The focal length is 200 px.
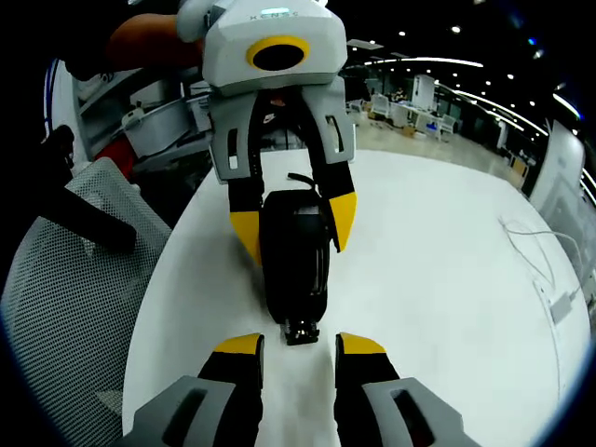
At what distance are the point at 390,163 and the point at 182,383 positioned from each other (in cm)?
47.2

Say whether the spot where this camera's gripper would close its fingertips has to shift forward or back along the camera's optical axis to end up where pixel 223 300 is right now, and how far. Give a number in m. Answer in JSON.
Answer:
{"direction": "forward", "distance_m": 0.036}

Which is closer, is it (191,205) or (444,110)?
(191,205)

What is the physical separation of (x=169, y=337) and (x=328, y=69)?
226 millimetres

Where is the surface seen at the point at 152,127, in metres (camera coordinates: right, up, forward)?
(-0.734, 0.544, 0.657)

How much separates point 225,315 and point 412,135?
3.83 meters

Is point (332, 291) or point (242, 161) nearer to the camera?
point (242, 161)

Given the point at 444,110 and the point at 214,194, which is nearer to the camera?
the point at 214,194

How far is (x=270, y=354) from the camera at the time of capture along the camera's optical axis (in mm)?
128

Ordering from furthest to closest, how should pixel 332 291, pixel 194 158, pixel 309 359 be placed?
pixel 194 158 > pixel 332 291 > pixel 309 359

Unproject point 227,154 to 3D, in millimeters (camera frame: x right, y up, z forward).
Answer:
(-50, 56, 120)

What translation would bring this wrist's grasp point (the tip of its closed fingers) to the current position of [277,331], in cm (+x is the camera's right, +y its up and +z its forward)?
(-2.2, -1.2, 1.7)

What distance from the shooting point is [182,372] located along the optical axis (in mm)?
109

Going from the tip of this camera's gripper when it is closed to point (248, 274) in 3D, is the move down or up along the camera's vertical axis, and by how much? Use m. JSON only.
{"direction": "up", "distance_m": 0.025}

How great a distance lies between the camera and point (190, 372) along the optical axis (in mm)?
110

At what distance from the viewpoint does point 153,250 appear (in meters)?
0.21

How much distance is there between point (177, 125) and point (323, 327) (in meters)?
1.24

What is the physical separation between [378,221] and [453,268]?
0.379ft

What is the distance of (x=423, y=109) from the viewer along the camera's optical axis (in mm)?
2643

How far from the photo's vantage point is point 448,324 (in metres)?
0.13

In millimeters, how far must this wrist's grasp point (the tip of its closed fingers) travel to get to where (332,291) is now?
52

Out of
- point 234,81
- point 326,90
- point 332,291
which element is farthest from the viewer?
point 332,291

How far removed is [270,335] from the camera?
0.14 metres

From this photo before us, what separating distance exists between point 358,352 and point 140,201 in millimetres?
306

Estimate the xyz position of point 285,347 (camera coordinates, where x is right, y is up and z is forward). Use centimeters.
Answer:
(-1.1, -8.4, 13.2)

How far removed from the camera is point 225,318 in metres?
0.15

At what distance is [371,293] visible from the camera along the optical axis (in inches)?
6.49
